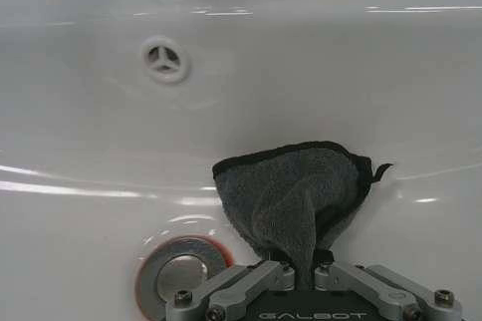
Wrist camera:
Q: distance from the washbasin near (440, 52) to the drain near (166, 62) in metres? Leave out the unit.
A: 0.143
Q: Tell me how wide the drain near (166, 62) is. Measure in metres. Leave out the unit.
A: 0.026
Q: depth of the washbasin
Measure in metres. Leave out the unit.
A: 0.190
